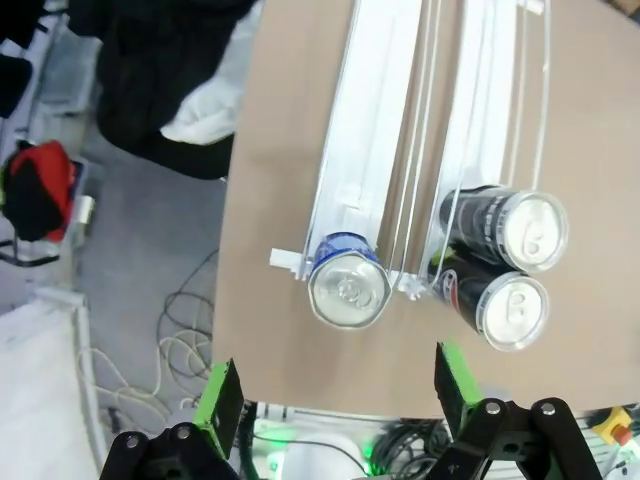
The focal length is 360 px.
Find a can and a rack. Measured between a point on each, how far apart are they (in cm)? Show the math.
Can: pixel (350, 285), depth ≈ 22.4 cm
Rack: pixel (361, 145), depth ≈ 34.2 cm
Difference in the image plane ≈ 12.9 cm
Depth difference = 34.2 − 22.4 = 11.8 cm
Total distance = √(difference in the image plane² + depth difference²) = √(12.9² + 11.8²) = 17.5 cm
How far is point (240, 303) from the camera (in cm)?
37.3
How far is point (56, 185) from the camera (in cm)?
101.0
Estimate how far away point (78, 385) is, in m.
1.33
